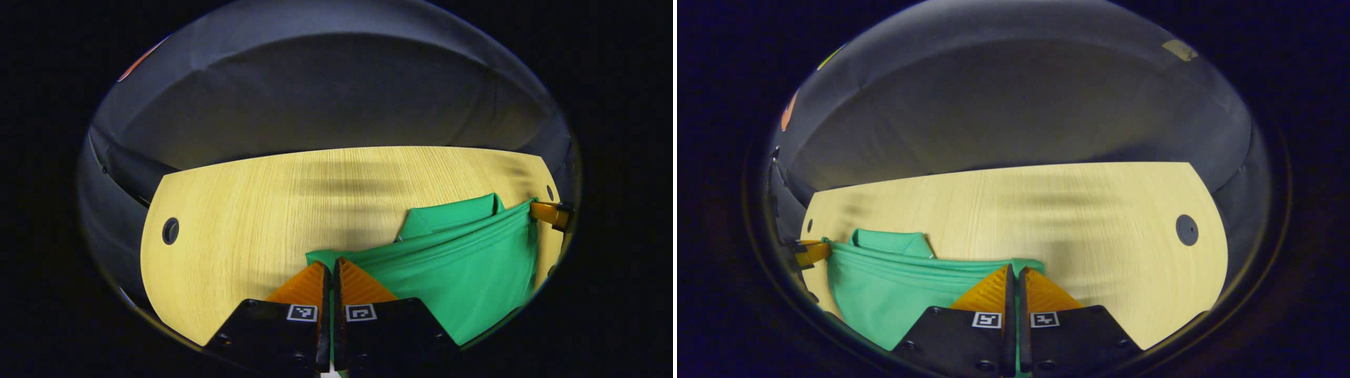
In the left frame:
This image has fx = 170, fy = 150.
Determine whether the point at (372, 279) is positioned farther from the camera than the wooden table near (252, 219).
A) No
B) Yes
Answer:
A
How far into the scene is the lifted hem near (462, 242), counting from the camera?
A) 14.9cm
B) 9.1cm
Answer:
A
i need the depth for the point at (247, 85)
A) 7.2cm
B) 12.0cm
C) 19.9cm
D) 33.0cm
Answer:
B
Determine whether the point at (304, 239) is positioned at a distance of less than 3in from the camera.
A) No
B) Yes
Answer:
A
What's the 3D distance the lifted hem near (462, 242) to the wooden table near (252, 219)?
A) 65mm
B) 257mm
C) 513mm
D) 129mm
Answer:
B
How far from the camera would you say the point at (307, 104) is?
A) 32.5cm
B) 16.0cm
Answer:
B
